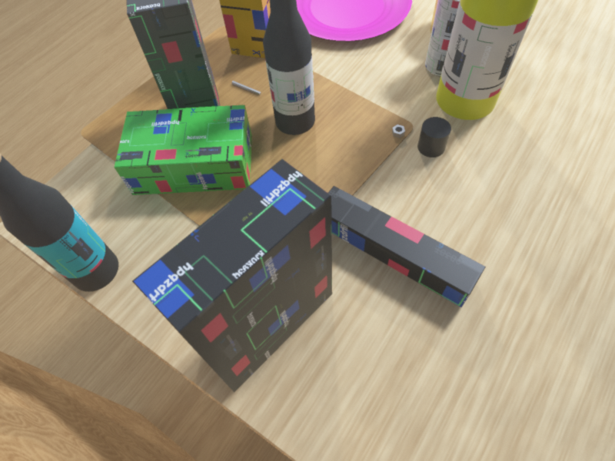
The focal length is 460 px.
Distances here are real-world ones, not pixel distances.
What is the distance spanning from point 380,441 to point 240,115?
427 mm

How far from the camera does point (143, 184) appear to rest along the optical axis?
0.61 meters

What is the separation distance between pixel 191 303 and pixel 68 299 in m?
1.35

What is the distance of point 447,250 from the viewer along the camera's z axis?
52.3 cm

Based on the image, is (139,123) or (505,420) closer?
(505,420)

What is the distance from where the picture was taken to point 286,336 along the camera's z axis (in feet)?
1.68

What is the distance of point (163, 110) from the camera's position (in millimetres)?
624

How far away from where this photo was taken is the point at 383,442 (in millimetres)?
463

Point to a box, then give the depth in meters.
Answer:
(403,247), 0.528 meters

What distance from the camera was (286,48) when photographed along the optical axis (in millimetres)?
548

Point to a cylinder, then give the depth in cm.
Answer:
[433,137], 61.0 cm

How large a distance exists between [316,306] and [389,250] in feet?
0.34

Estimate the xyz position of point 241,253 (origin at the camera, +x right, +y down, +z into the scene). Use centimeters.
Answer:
(-5.0, 1.7, 34.6)

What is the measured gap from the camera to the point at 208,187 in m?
0.62

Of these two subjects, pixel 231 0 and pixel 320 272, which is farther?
pixel 231 0

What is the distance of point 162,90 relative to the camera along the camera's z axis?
0.61 metres

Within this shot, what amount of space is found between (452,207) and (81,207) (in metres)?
0.50

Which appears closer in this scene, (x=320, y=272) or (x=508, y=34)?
(x=320, y=272)

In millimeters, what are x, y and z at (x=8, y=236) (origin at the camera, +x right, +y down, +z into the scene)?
(-397, 8, 612)
